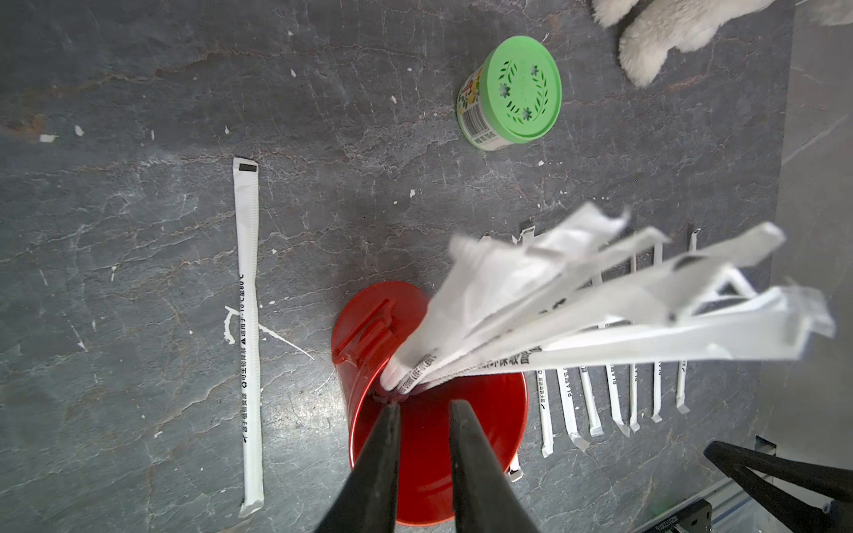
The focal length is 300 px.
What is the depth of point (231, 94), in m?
0.195
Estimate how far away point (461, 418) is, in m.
0.087
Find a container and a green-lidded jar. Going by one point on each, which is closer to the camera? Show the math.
Container: pixel (368, 328), depth ≈ 15.8 cm
Green-lidded jar: pixel (511, 95), depth ≈ 21.7 cm
Depths: 15.8 < 21.7
Closer: container
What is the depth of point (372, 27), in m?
0.225
